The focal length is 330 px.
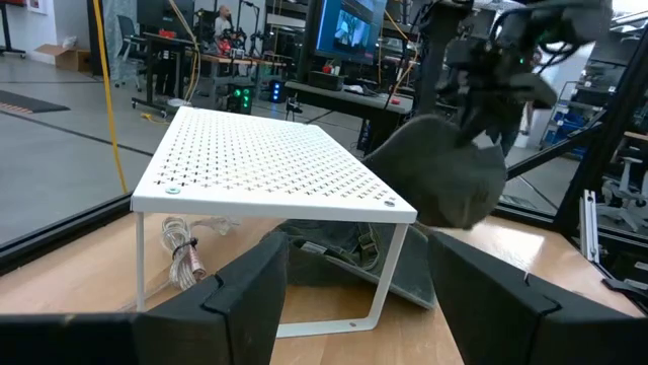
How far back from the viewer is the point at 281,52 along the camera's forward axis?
4.28 metres

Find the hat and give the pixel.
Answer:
[439, 173]

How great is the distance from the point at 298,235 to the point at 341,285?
0.08 metres

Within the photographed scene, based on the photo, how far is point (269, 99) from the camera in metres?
4.49

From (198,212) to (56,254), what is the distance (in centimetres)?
23.3

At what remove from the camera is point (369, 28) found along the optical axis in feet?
4.89

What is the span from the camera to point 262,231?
465 millimetres

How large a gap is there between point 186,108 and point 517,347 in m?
0.47

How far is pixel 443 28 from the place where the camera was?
0.66 meters

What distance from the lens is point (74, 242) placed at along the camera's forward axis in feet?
1.19

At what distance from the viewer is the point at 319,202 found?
0.26 m

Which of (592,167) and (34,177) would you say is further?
(34,177)

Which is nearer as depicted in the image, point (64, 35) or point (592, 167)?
point (592, 167)

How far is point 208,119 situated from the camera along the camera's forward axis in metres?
0.42

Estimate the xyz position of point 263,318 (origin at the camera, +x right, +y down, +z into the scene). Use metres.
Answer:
(-0.015, 0.032, 0.079)

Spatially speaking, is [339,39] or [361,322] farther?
[339,39]

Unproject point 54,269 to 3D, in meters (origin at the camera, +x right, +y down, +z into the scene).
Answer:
(-0.269, 0.082, 0.320)

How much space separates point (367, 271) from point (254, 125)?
0.24 metres
